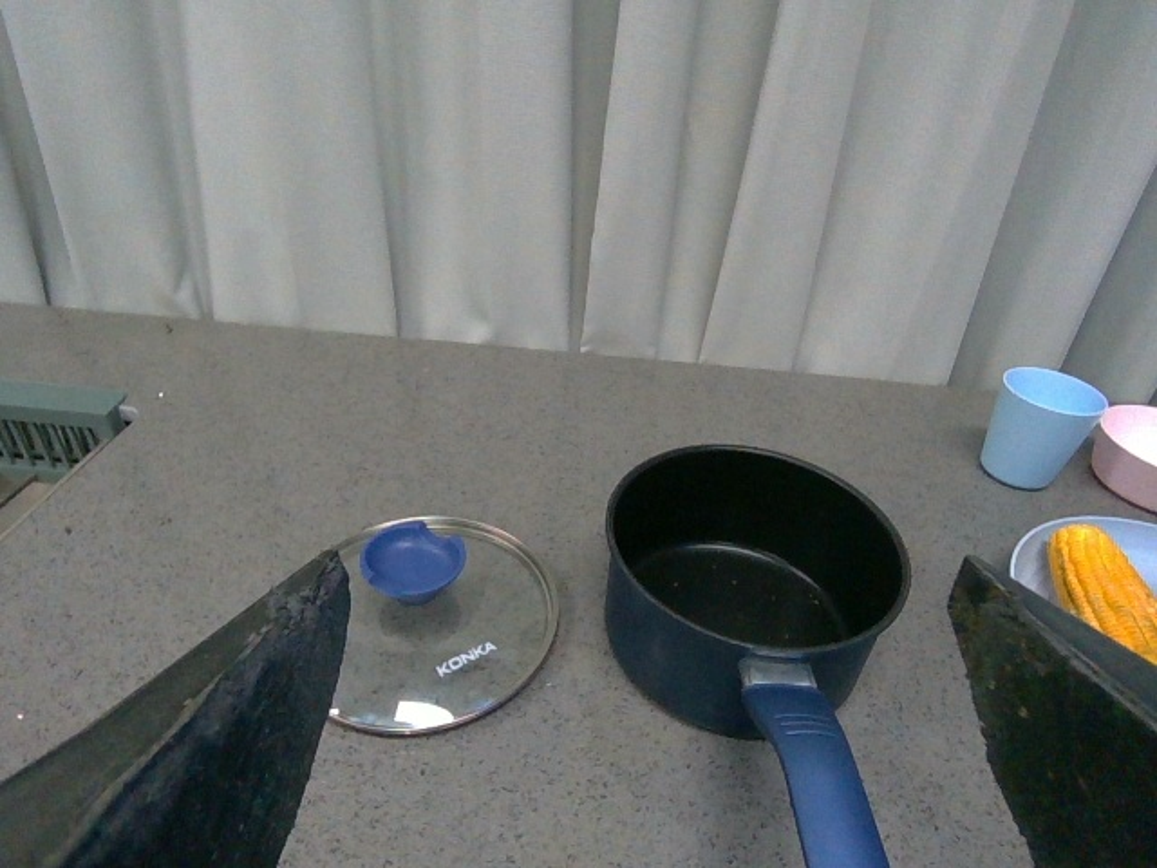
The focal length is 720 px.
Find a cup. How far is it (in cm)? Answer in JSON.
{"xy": [1045, 411], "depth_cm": 55.8}
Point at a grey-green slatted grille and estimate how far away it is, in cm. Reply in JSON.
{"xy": [49, 424], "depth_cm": 62.7}
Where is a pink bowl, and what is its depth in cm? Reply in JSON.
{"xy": [1127, 434], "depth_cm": 62.8}
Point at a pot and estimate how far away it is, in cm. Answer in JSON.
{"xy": [756, 579], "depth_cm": 48.0}
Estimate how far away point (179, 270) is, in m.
0.759
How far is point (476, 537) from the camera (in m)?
0.504
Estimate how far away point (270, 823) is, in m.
0.080
